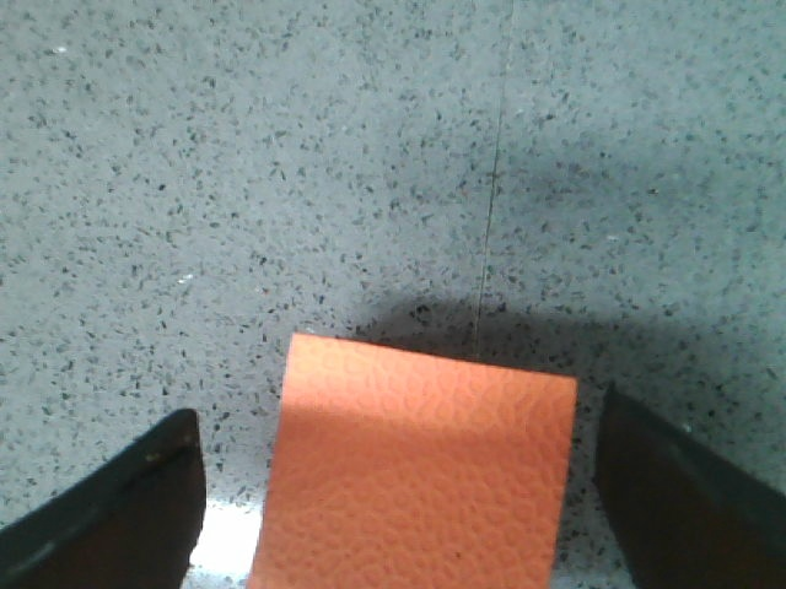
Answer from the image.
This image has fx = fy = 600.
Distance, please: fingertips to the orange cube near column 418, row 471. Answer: 9 mm
